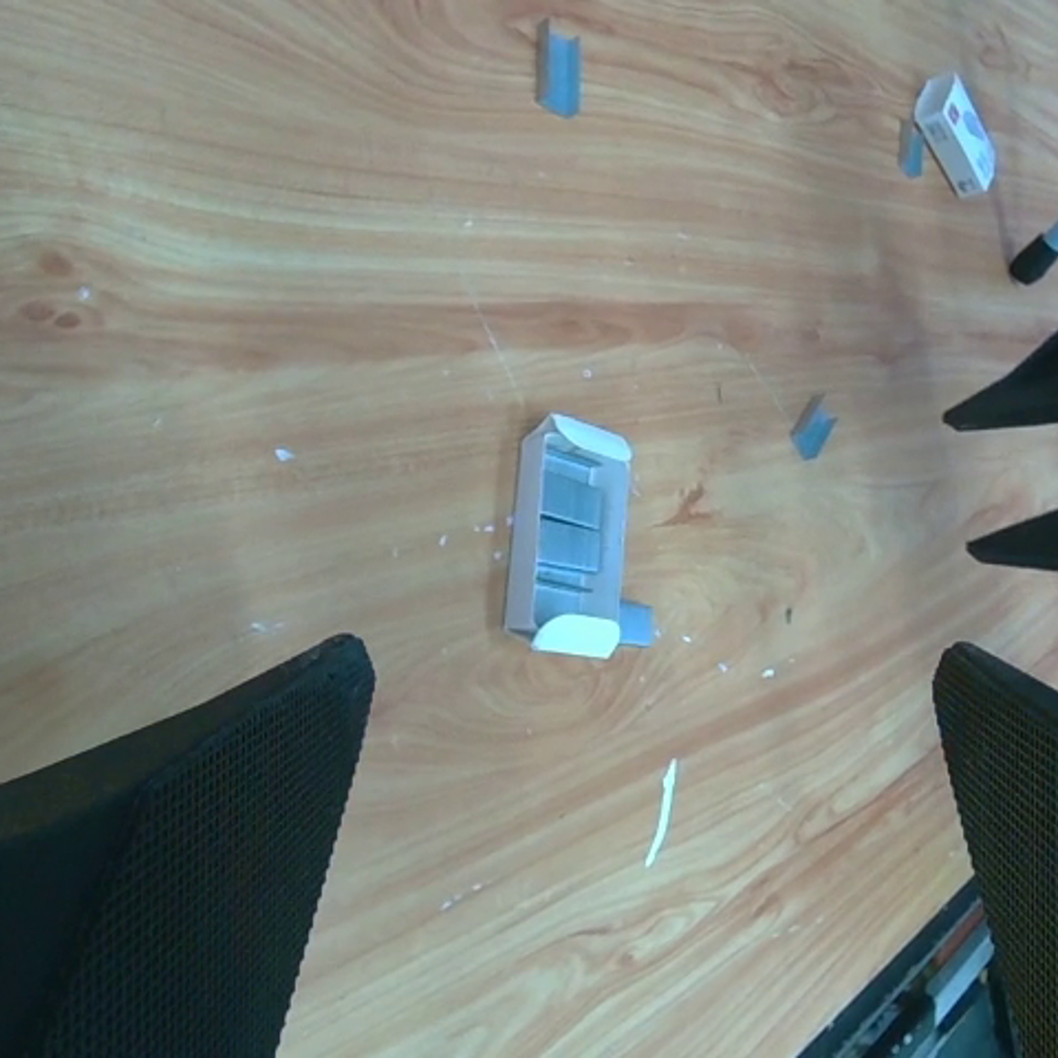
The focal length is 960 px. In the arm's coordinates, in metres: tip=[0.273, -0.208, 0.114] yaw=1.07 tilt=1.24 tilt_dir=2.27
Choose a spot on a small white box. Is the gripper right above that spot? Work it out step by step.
Small white box: pixel (951, 126)
Spot straight below the gripper: (318, 677)
Gap right in the image ≈ 0.291 m
Gap up in the image ≈ 0.288 m
Image right, in the arm's axes = (cos(yaw), sin(yaw)) = (cos(1.07), sin(1.07)) = (0.480, 0.877)
Image up, in the arm's axes = (-sin(yaw), cos(yaw)) = (-0.877, 0.480)
Move = gap right × image right + gap up × image up = 0.291 × (0.480, 0.877) + 0.288 × (-0.877, 0.480) = (-0.113, 0.393) m
Goal = tip + move = (0.273, -0.208) + (-0.113, 0.393) = (0.160, 0.185) m
Length of the move = √((-0.113)² + 0.393²) = 0.409 m
Lined up (within 0.02 m)? 0.409 ≥ 0.02, so no
